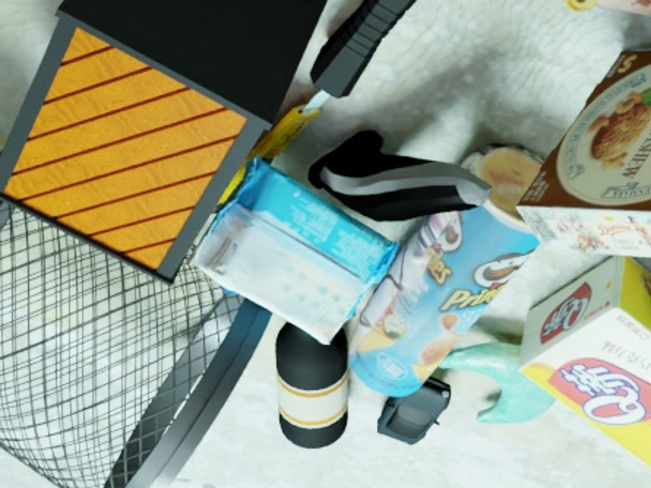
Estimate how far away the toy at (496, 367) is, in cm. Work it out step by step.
Opposite edges: (471, 345), (521, 423)
Actual size parallel to the image plane ≈ 7.4 cm
Size in the image = √((521 - 471)² + (423 - 345)²) = 93 px
Focal length ≈ 1340 px
Distance = focal length · actual size / size in the image = 1340 · 7.4 / 93 = 106.6 cm
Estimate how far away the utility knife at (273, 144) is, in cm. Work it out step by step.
Opposite edges: (216, 207), (330, 96)
Actual size parallel to the image plane ≈ 11.7 cm
Size in the image = √((330 - 216)² + (207 - 96)²) = 159 px
Distance = focal length · actual size / size in the image = 1340 · 11.7 / 159 = 98.6 cm
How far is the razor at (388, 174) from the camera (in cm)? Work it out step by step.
Opposite edges: (333, 148), (475, 207)
Actual size parallel to the image plane ≈ 10.5 cm
Size in the image = √((475 - 333)² + (207 - 148)²) = 154 px
Distance = focal length · actual size / size in the image = 1340 · 10.5 / 154 = 91.4 cm
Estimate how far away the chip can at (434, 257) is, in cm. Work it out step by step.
Opposite edges: (537, 157), (365, 384)
Actual size parallel to the image plane ≈ 21.0 cm
Size in the image = √((537 - 365)² + (384 - 157)²) = 285 px
Distance = focal length · actual size / size in the image = 1340 · 21.0 / 285 = 98.7 cm
